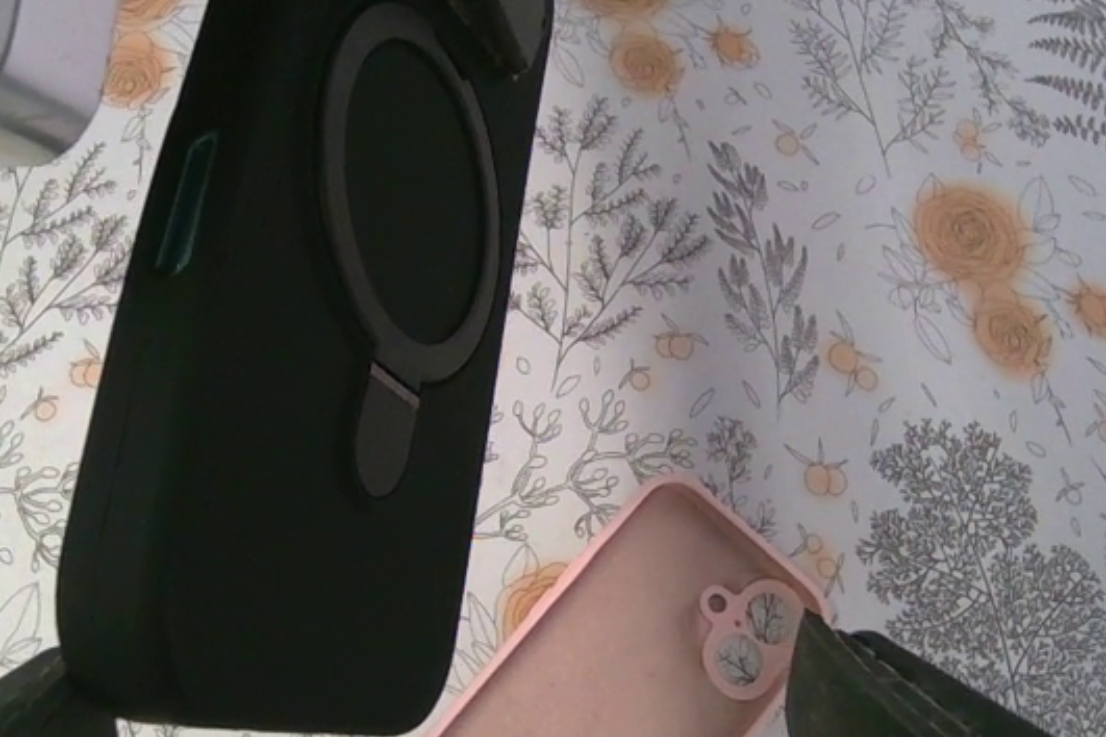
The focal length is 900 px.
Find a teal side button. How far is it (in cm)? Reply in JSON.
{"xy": [188, 230], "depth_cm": 9.9}
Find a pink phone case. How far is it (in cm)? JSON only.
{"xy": [586, 719], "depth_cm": 27.8}
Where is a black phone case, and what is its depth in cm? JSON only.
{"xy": [278, 404], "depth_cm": 10.7}
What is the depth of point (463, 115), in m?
0.145
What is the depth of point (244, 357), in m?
0.102
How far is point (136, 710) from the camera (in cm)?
9.2
